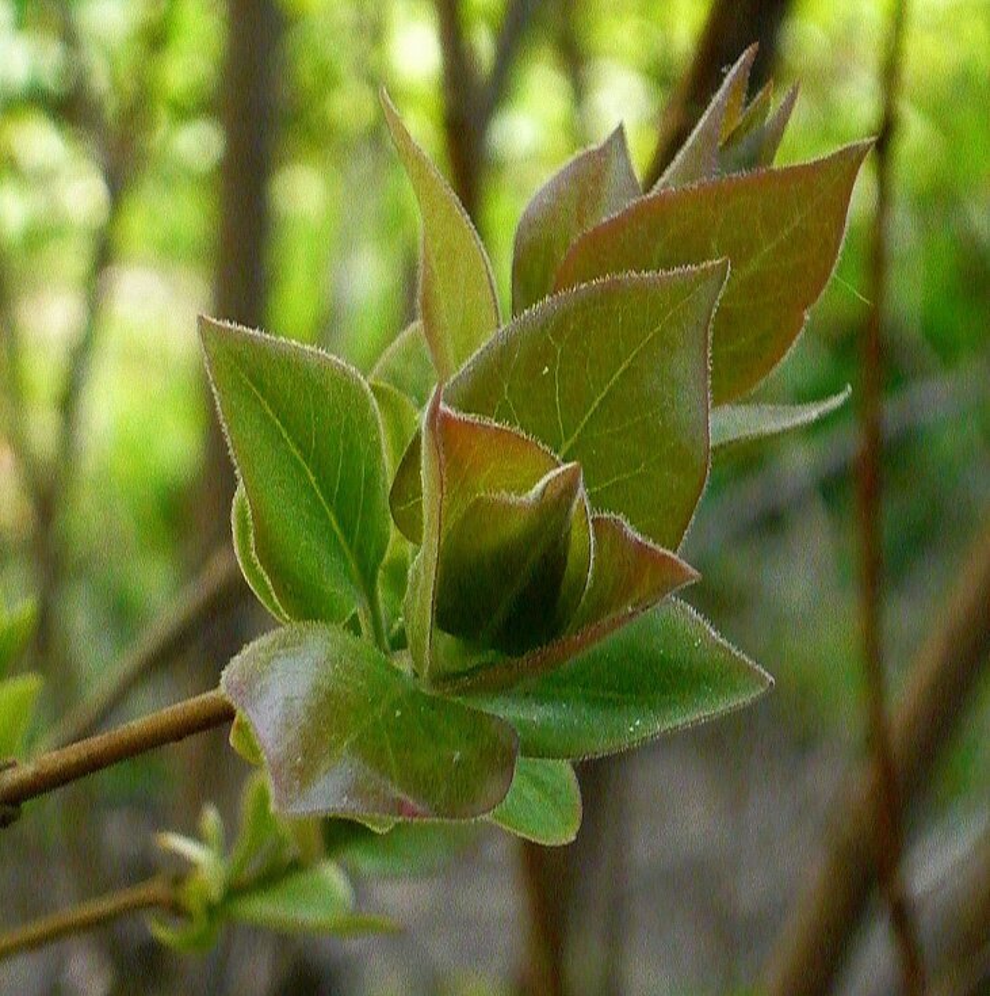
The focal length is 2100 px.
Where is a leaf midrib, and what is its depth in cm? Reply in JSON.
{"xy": [312, 483], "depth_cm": 19.6}
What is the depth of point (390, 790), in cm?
17.3
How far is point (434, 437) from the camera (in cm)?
17.5
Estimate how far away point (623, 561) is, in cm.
17.7
